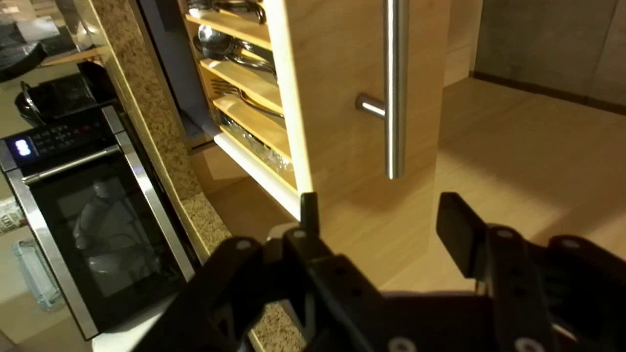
**Need depth of the spot at pixel (431, 318) from the camera.**
In camera coordinates, the spot at pixel (431, 318) has a depth of 8.7 centimeters.

**Need depth of the spot at pixel (174, 144) from the camera.**
In camera coordinates, the spot at pixel (174, 144) has a depth of 51.8 centimeters.

**Need depth of the spot at pixel (45, 212) from the camera.**
In camera coordinates, the spot at pixel (45, 212) has a depth of 83.3 centimeters.

**Need depth of the spot at pixel (376, 72) from the camera.**
In camera coordinates, the spot at pixel (376, 72) has a depth of 20.2 centimeters.

**Need depth of the spot at pixel (416, 328) from the camera.**
In camera coordinates, the spot at pixel (416, 328) has a depth of 7.6 centimeters.

**Need depth of the spot at pixel (449, 66) from the camera.**
In camera coordinates, the spot at pixel (449, 66) has a depth of 86.1 centimeters.

